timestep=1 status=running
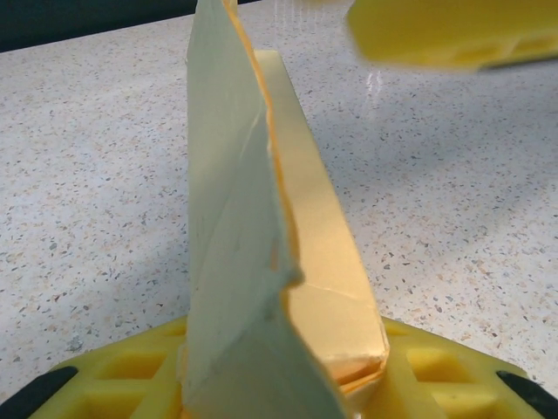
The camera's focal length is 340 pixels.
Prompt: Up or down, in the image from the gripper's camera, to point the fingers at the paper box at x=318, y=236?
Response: Up

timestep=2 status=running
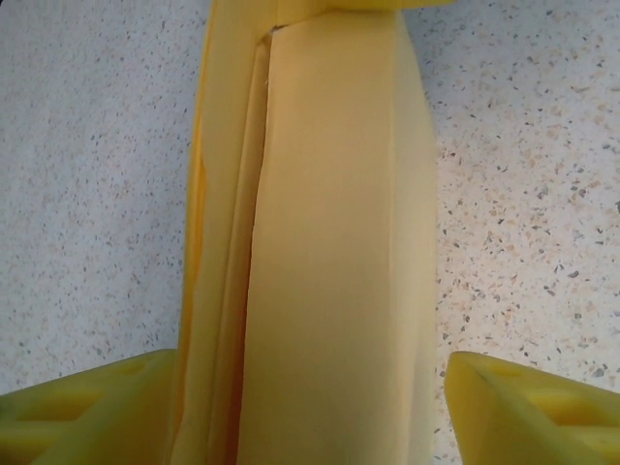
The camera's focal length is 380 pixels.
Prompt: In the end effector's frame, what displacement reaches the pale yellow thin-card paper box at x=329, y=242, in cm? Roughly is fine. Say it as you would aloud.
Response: Right: zero centimetres / up: three centimetres / forward: two centimetres

